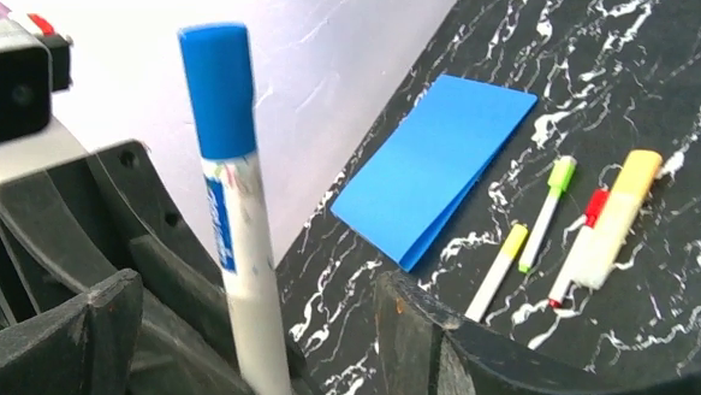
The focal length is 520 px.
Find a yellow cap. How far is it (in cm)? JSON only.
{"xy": [641, 164], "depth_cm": 40.5}
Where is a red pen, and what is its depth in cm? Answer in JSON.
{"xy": [599, 198], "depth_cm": 42.3}
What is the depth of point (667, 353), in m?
0.350
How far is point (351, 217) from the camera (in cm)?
63.9
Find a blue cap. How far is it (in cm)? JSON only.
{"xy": [213, 43], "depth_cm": 11.5}
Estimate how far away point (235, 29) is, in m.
0.116
